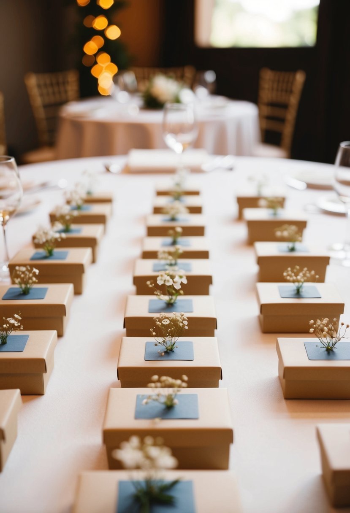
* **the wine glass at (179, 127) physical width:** 0.09 m
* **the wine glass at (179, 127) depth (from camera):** 2.21 m
